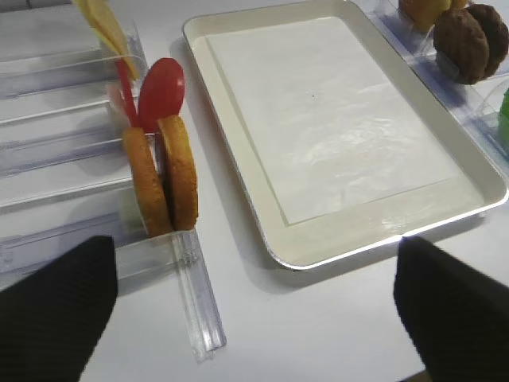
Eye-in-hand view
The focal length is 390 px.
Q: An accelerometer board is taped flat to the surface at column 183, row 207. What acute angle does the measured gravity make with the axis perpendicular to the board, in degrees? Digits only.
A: 67
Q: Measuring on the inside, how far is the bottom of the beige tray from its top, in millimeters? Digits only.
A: 17
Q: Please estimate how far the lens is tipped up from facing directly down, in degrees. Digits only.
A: 32
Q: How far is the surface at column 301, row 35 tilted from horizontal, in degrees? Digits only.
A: 1
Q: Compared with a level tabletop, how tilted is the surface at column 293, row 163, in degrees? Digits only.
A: 1
